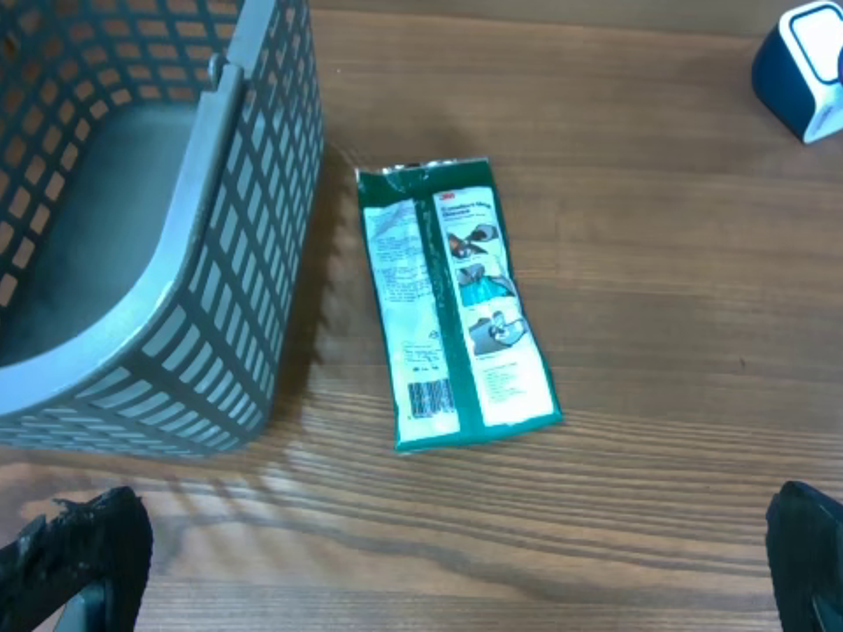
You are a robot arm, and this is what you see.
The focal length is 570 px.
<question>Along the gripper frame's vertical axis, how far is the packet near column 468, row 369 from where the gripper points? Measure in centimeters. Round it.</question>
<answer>down 18 cm</answer>
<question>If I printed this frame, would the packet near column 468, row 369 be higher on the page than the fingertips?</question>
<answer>yes</answer>
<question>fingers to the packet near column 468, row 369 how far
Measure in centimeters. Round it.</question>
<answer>39 cm</answer>
